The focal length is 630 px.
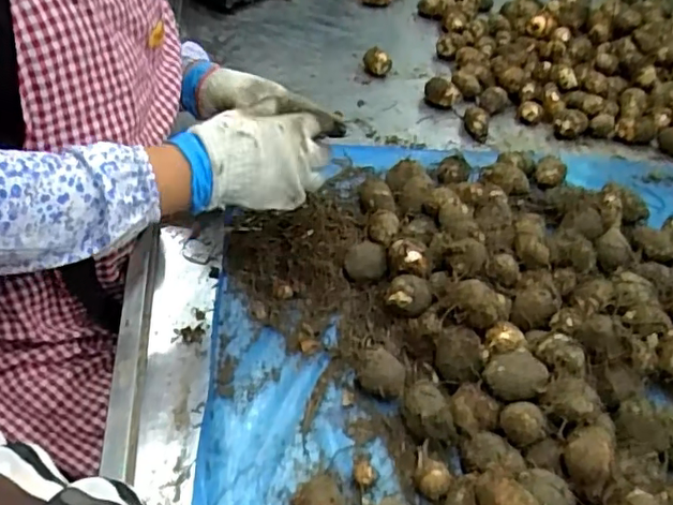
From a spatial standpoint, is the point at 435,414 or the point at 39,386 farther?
the point at 39,386

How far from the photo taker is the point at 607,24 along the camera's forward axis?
3.395ft

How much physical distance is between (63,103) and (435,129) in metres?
0.537

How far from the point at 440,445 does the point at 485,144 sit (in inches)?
18.54

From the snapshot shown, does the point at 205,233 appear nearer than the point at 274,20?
Yes

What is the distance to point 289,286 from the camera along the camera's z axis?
0.622 meters

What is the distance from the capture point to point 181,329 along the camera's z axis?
0.587 meters

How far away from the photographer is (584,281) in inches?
25.80

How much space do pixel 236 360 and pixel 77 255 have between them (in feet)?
0.570

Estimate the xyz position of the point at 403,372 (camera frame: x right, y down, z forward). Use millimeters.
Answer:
(58, 104, 552)

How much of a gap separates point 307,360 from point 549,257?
0.845 ft

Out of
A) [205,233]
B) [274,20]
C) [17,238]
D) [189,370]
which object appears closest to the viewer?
[17,238]

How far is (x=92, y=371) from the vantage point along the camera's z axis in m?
0.594

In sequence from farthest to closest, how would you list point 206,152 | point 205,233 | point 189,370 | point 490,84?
point 490,84 → point 205,233 → point 189,370 → point 206,152

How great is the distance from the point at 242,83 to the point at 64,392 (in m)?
0.347

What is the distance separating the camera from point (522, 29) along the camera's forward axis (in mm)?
1041

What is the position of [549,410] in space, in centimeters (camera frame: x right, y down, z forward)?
(16.6, 12.4, 50.4)

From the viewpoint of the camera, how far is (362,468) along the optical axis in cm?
49.5

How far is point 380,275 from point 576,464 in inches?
9.75

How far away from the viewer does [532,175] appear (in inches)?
31.37

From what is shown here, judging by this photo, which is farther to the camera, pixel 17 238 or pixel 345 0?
pixel 345 0

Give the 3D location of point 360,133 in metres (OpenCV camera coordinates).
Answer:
(0.032, -0.162, 0.858)

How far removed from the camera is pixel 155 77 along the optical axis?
595 mm
